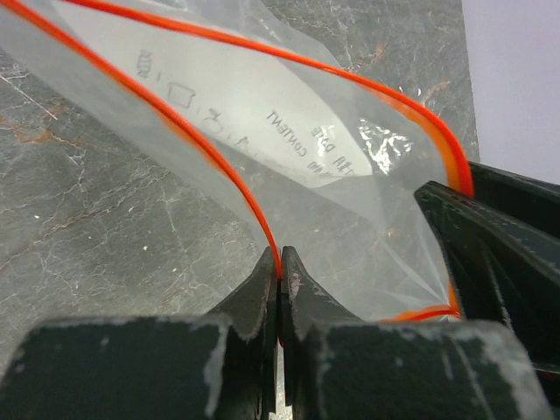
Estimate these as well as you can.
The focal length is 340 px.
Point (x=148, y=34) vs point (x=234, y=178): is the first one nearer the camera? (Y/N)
Y

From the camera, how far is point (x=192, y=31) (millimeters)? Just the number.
246

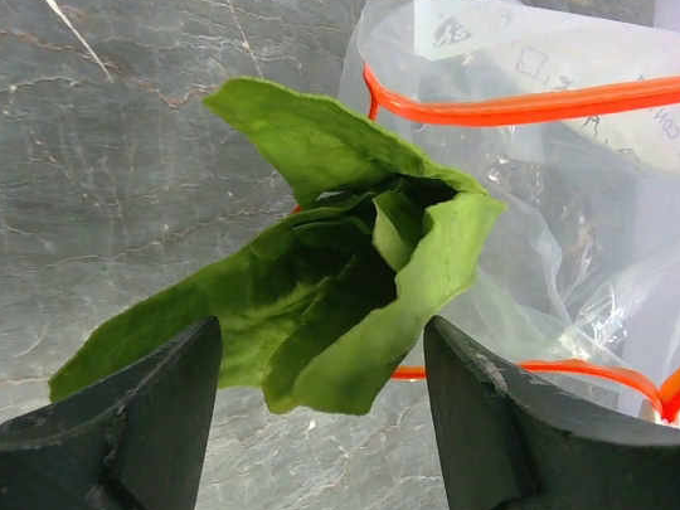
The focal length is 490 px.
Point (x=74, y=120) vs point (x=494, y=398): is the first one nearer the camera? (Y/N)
N

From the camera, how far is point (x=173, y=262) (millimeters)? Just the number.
236

